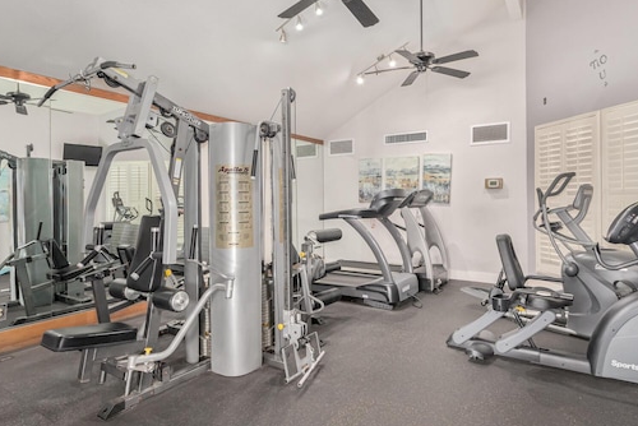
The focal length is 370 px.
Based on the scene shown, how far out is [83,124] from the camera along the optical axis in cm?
464

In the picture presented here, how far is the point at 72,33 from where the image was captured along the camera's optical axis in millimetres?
3402

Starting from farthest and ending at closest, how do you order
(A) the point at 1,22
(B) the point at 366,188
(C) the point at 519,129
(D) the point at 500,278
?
(B) the point at 366,188 > (C) the point at 519,129 > (D) the point at 500,278 > (A) the point at 1,22

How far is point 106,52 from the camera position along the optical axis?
3.74 meters

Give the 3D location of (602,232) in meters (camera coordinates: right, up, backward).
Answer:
(3.38, -0.23, -4.25)

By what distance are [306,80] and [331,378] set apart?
4.33m

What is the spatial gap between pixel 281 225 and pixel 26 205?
10.7ft

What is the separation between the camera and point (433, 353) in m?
3.25

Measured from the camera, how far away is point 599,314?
10.6ft

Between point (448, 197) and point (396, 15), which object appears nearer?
point (396, 15)

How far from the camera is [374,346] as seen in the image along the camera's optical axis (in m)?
3.45

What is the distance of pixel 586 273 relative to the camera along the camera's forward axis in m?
3.24

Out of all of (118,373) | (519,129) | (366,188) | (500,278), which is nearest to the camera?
(118,373)

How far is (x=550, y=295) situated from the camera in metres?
2.98

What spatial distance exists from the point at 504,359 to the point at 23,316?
15.2 ft

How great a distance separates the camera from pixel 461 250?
6.17 metres

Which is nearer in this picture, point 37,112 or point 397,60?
point 37,112

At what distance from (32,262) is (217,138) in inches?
126

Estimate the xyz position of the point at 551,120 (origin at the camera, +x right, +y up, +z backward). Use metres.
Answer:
(3.28, 1.31, -4.99)

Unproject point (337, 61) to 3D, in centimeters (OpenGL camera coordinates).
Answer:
(29, 230, -543)

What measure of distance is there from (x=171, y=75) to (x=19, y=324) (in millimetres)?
3028

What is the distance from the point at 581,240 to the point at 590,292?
0.47 m

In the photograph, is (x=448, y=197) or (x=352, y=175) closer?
(x=448, y=197)
